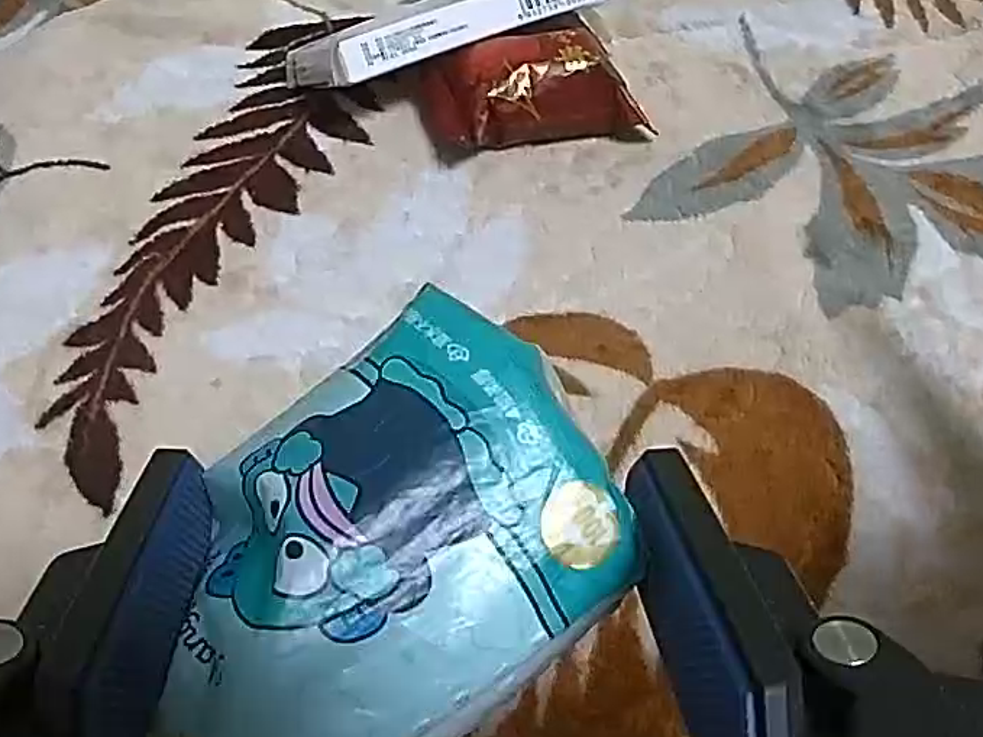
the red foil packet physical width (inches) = 1.5
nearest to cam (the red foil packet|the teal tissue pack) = teal tissue pack
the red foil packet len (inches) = 2.7
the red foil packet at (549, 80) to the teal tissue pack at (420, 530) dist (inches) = 8.2
